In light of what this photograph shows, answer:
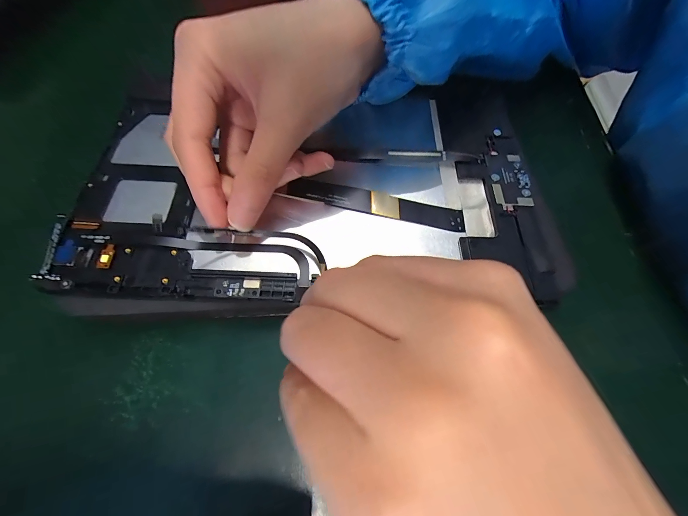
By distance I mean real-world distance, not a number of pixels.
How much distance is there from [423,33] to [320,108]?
5.8cm

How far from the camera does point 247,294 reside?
139mm

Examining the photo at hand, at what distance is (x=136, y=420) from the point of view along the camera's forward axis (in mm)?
135

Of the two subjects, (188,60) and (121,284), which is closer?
(188,60)

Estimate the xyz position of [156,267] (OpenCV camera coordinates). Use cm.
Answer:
(-8.8, 0.5, 14.2)

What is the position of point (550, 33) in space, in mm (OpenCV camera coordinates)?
(130, -142, 192)

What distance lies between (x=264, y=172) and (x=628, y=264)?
22.1 centimetres

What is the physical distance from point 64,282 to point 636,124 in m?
0.34

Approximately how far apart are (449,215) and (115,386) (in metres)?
0.18

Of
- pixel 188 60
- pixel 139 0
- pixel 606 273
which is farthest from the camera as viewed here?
pixel 139 0

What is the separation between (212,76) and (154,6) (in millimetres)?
339

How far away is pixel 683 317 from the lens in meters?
0.17

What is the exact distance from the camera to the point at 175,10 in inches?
13.57

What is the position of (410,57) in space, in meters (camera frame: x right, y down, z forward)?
(0.031, -0.094, 0.143)

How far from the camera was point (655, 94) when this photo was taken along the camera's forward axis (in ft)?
0.62

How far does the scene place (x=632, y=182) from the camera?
0.20 metres

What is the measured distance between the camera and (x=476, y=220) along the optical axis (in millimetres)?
161

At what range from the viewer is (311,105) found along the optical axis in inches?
5.17

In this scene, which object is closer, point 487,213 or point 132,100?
point 487,213

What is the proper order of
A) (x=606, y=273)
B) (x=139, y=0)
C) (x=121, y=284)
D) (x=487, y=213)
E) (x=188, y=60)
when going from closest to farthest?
(x=188, y=60), (x=121, y=284), (x=487, y=213), (x=606, y=273), (x=139, y=0)

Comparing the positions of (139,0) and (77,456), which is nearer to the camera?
(77,456)

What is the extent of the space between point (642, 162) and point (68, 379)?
342mm

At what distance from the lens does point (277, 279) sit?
0.465 feet
